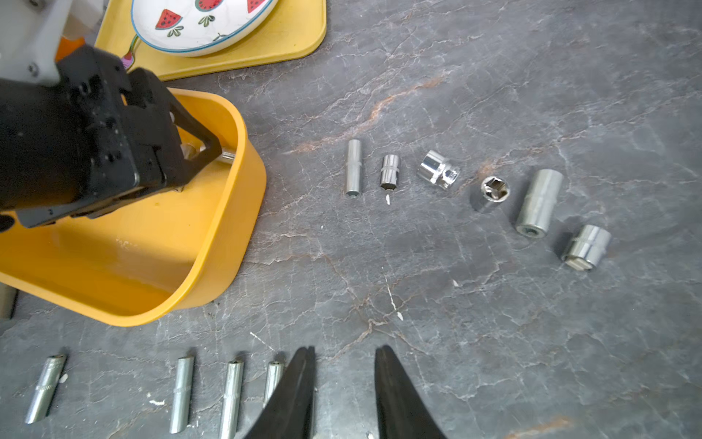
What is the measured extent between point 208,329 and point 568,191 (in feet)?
1.03

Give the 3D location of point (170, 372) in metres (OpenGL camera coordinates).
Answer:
(-0.143, -0.118, -0.203)

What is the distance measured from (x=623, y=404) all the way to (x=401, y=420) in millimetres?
199

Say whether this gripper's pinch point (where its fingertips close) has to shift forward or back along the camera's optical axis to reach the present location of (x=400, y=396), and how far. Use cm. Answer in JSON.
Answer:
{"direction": "back", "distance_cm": 2.8}

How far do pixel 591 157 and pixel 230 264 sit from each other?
30.4cm

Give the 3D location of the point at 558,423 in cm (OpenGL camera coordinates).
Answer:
(13.8, -12.3, -15.7)

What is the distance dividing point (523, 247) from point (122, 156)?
0.26m

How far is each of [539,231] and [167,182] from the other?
250 mm

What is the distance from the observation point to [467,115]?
0.23 meters

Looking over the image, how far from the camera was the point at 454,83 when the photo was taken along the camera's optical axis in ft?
0.79

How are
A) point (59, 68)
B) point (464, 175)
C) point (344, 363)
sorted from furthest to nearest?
point (464, 175) > point (344, 363) > point (59, 68)

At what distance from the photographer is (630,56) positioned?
22.0cm

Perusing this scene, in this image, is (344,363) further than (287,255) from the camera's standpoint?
No

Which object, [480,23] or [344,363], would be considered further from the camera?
[480,23]

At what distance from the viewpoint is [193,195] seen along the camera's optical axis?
0.796 feet

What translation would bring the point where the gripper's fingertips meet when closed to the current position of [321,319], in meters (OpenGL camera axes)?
(-0.018, -0.025, -0.102)

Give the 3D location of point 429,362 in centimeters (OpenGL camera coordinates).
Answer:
(6.2, -9.7, -17.7)

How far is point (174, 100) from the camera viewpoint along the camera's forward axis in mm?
167

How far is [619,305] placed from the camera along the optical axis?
0.558 feet

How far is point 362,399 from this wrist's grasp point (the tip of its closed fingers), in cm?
10.9

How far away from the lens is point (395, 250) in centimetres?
20.3

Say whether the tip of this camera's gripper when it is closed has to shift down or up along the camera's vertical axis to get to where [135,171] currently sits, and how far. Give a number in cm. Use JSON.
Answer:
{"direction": "up", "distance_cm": 7.3}

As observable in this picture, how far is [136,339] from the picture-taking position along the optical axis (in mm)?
215

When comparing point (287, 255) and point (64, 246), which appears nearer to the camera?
point (287, 255)

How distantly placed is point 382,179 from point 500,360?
150 mm

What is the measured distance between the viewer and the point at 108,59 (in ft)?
0.40

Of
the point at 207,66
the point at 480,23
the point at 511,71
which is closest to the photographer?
the point at 511,71
